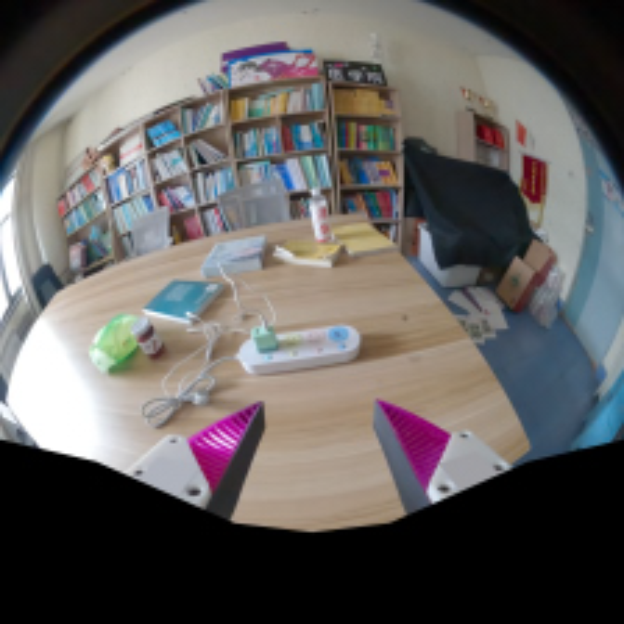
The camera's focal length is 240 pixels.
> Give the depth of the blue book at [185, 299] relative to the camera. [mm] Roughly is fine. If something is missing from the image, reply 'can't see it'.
641 mm
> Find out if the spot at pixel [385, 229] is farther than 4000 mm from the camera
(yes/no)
no
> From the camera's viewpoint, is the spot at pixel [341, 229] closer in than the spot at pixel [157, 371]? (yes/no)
no
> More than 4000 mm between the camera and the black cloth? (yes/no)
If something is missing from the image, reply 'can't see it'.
no
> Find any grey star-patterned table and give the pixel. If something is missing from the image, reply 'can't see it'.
can't see it
